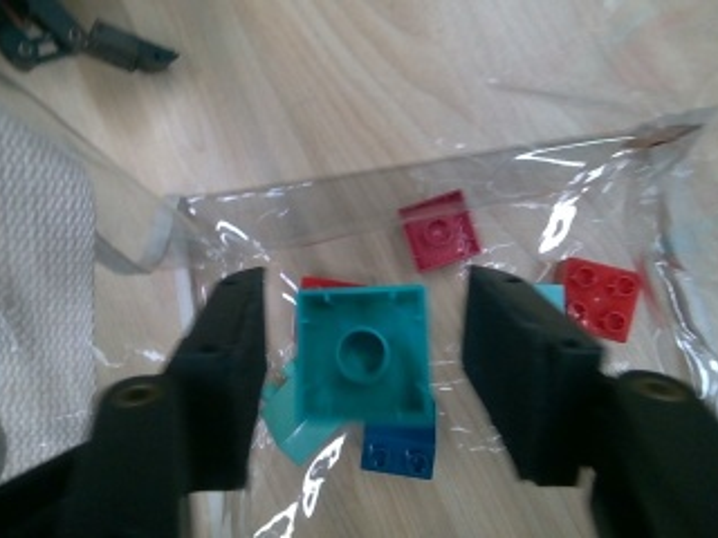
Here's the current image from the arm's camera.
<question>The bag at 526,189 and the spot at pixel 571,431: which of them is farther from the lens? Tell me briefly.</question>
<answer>The bag at 526,189.</answer>
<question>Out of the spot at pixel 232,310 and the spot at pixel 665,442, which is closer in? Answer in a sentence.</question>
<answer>I'd say the spot at pixel 665,442.</answer>
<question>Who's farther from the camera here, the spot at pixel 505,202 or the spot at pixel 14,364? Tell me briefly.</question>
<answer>the spot at pixel 505,202</answer>
